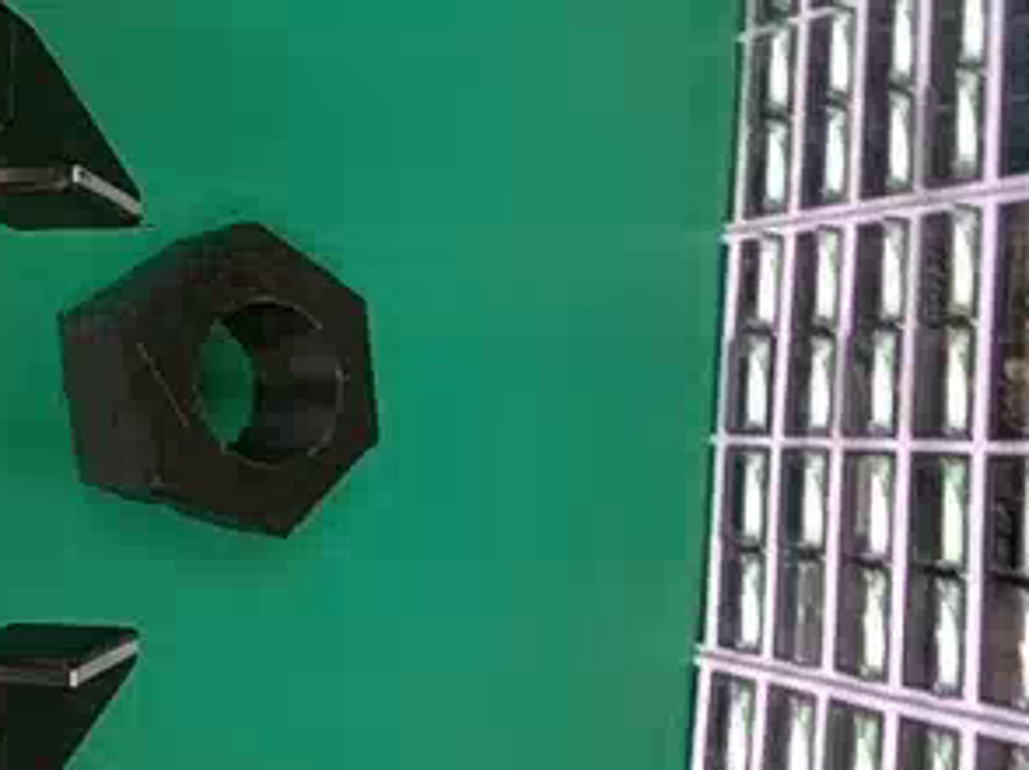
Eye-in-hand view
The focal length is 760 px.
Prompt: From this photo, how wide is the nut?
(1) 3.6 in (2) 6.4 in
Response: (1) 3.6 in

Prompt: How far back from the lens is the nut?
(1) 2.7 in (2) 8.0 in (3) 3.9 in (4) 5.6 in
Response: (2) 8.0 in

